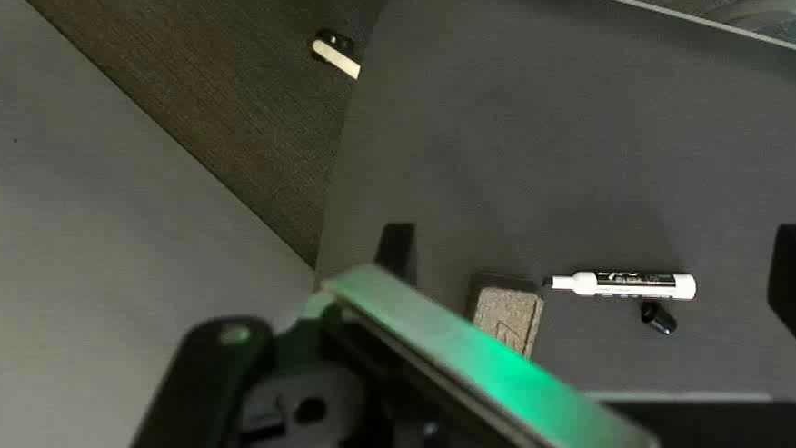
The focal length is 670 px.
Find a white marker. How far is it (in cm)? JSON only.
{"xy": [607, 283], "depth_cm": 51.0}
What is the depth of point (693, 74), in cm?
48.6
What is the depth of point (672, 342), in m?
0.535
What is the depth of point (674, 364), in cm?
54.0
